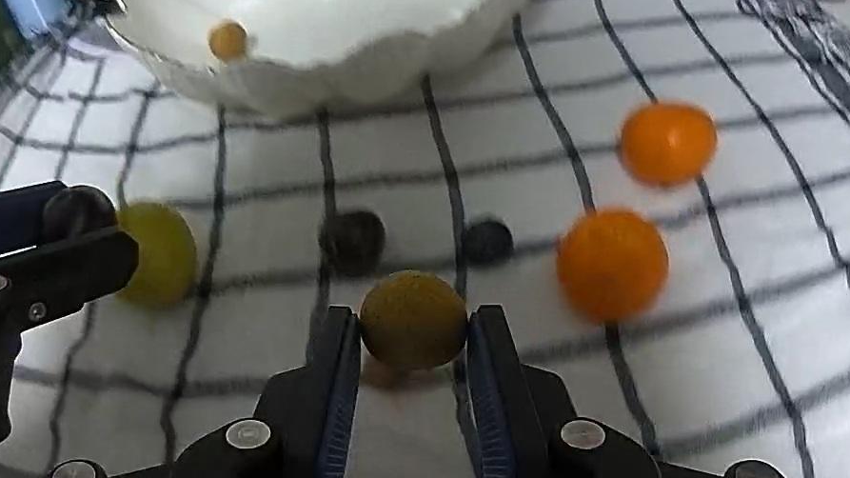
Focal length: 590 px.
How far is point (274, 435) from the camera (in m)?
0.073
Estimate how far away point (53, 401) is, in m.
0.212
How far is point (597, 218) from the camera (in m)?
0.219
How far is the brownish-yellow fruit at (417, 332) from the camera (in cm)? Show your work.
True span ≈ 2.2 cm
Edges: (398, 272), (429, 369)
Span in the image = √((429 - 398)² + (369 - 272)²) = 102 px
Distance = focal length · true span / span in the image = 590 · 2.2 / 102 = 12.7 cm
